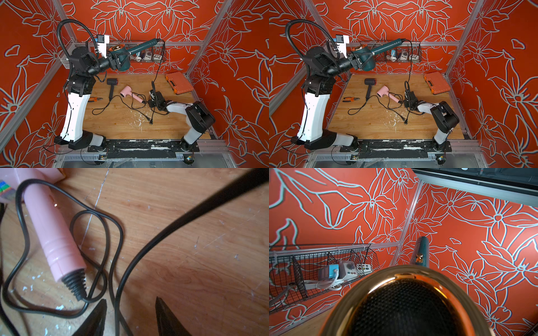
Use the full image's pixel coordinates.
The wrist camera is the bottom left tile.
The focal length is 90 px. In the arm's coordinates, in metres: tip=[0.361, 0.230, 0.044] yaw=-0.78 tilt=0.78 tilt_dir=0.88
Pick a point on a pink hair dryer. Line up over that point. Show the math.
Pink hair dryer: at (49, 230)
Going straight down, the gripper lands at: (134, 299)
Offset right in the picture ≈ -0.099 m
Offset up in the picture ≈ 0.073 m
Picture right, in the arm's axes = (cos(yaw), sin(yaw)) = (cos(-0.78), sin(-0.78)) = (0.711, -0.703)
Picture up, in the arm's axes = (-sin(yaw), cos(yaw)) = (0.703, 0.711)
Move = offset right × picture right + offset up × picture up = -0.099 × (0.711, -0.703) + 0.073 × (0.703, 0.711) = (-0.019, 0.121) m
Target = tip + move = (0.361, 0.230) + (-0.019, 0.121) = (0.342, 0.351) m
Distance to move = √((-0.019)² + 0.121²) = 0.122 m
Lined up to begin with (within 0.02 m)? 0.122 ≥ 0.02, so no
